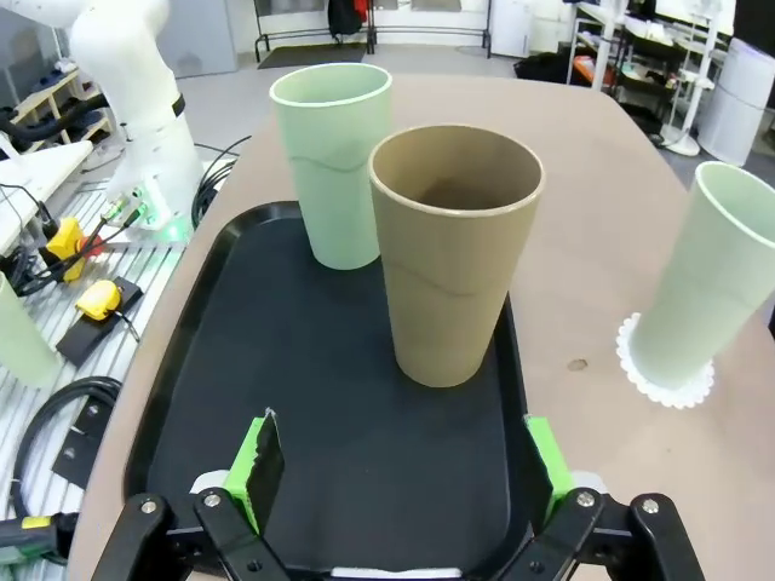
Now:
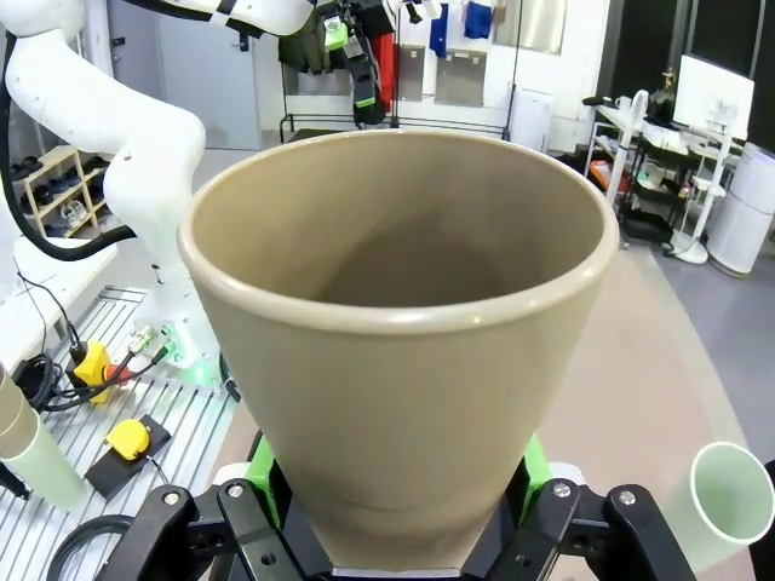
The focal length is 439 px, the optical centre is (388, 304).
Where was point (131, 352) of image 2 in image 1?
[103, 219]
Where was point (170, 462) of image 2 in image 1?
[141, 317]
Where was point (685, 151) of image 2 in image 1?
[670, 43]
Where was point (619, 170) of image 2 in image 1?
[603, 64]
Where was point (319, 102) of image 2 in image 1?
[293, 19]
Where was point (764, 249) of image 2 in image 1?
[759, 148]
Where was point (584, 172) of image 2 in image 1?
[568, 69]
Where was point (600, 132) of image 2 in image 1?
[581, 28]
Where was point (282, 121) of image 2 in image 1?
[257, 41]
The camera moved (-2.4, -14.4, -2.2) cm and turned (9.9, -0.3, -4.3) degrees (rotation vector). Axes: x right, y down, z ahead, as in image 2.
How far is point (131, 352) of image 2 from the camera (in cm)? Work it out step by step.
Match in image 1: (103, 219)
Lens distortion: too large to triangulate
Estimated depth ≈ 62.7 cm
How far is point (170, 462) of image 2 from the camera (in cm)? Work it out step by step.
Match in image 1: (141, 317)
Lens distortion: too large to triangulate
Estimated depth ≈ 55.5 cm
